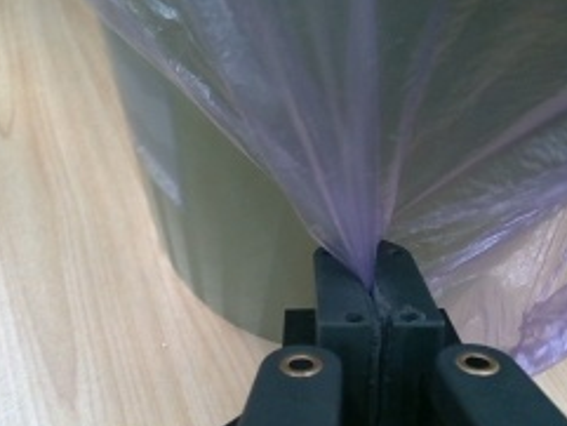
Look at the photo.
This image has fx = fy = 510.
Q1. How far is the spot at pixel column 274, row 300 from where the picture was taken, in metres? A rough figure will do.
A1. 0.18 m.

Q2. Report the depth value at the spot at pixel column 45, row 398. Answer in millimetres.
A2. 191 mm.

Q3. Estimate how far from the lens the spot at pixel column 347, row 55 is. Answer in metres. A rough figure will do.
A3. 0.08 m.

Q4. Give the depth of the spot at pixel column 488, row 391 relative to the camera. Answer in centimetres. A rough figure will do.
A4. 6 cm.

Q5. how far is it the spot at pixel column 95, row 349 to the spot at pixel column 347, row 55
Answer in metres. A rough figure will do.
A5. 0.17 m.

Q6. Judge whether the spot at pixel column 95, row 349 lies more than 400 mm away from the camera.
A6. Nope.

